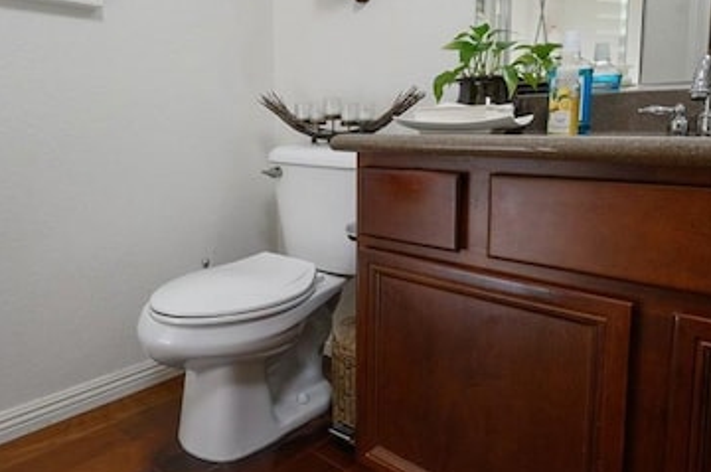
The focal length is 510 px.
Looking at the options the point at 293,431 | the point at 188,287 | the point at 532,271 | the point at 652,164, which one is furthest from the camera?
the point at 293,431

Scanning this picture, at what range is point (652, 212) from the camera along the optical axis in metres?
0.72

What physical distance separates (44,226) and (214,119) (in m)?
0.62

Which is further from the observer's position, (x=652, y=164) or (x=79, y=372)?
(x=79, y=372)

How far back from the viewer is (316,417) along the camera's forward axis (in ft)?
4.97

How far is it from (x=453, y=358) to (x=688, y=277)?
0.39 meters

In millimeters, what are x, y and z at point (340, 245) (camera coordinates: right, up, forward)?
(-48, -19, 1454)

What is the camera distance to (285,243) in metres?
1.58

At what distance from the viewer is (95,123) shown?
1.37 meters

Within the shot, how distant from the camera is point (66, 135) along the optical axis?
1.32 m

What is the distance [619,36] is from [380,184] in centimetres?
72

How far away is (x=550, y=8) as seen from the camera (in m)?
1.32

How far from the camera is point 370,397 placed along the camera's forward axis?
43.4 inches

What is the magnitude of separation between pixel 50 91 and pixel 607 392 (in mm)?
1400

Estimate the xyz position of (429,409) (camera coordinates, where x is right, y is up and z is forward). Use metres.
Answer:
(0.13, -0.31, 1.01)

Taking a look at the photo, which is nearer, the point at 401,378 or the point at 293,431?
the point at 401,378

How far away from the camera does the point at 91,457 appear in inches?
51.6

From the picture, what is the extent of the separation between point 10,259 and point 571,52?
1505mm

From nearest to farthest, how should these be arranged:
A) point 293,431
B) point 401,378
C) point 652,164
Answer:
point 652,164
point 401,378
point 293,431

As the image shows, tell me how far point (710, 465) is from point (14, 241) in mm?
1473

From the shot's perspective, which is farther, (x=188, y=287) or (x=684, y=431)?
(x=188, y=287)

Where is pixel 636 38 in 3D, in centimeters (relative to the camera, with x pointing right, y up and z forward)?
(65, 46, 120)

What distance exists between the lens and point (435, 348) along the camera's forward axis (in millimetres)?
973
